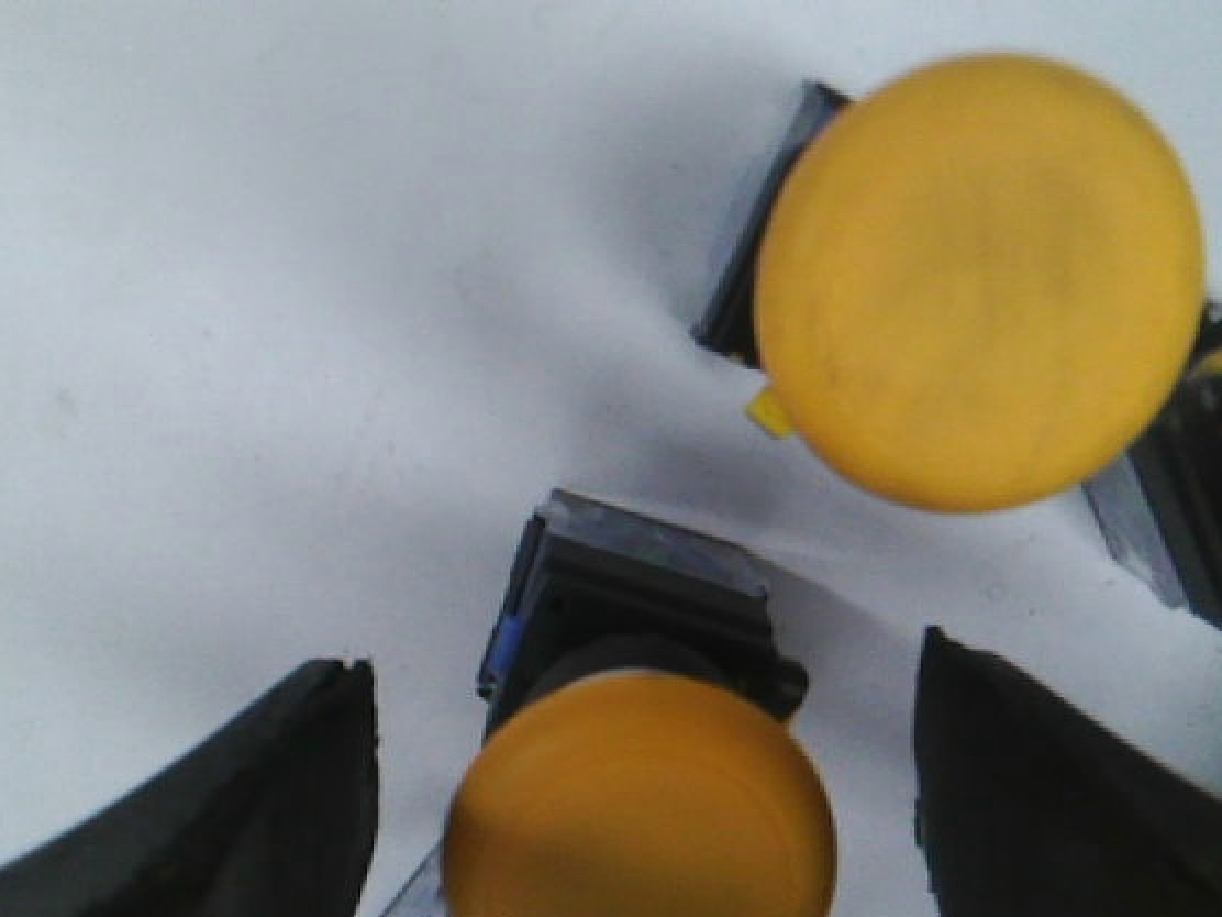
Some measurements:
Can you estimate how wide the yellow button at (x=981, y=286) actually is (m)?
0.038 m

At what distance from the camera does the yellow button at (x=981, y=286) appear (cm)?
9.2 cm

